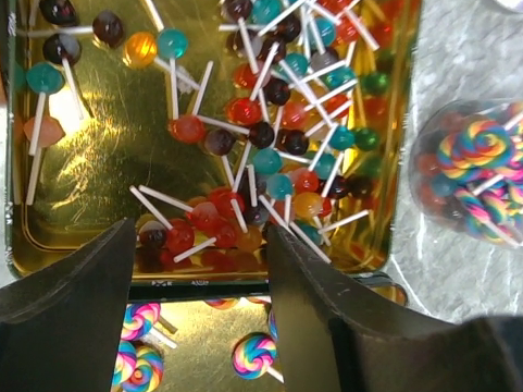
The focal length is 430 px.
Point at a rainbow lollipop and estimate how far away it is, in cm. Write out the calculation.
Location: (256, 351)
Edges: (258, 333), (258, 377)
Apparent span = 377 − 333 = 44 px
Actual span ≈ 2.6 cm
Distance = focal length × actual span / apparent span = 430 × 2.6 / 44 = 25.4 cm
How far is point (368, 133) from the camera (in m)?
0.223
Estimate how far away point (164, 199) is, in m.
0.214
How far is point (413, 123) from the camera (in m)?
0.263
